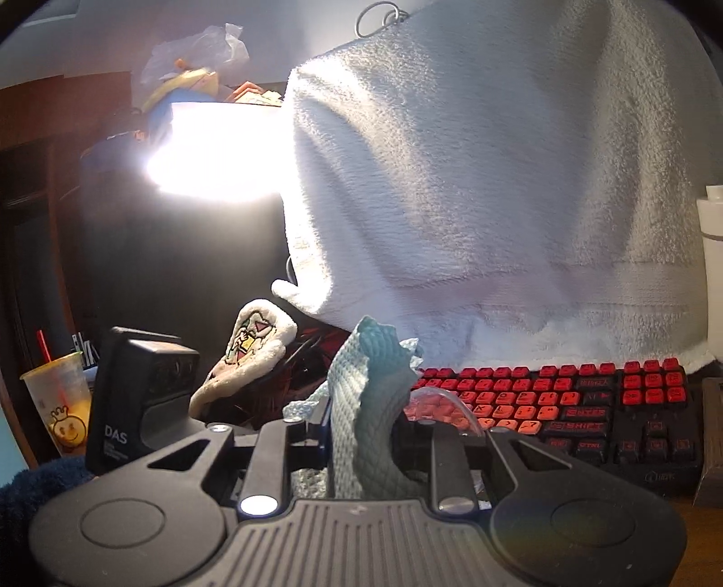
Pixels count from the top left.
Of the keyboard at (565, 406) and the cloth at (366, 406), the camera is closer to the cloth.
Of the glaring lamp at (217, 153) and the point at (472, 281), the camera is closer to the point at (472, 281).
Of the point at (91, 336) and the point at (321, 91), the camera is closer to the point at (321, 91).
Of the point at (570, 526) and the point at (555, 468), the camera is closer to the point at (570, 526).
